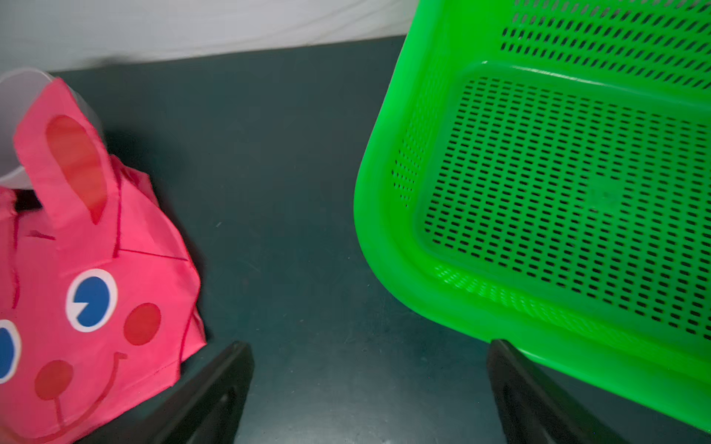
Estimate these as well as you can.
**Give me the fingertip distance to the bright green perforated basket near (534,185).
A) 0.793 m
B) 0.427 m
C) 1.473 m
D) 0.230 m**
D) 0.230 m

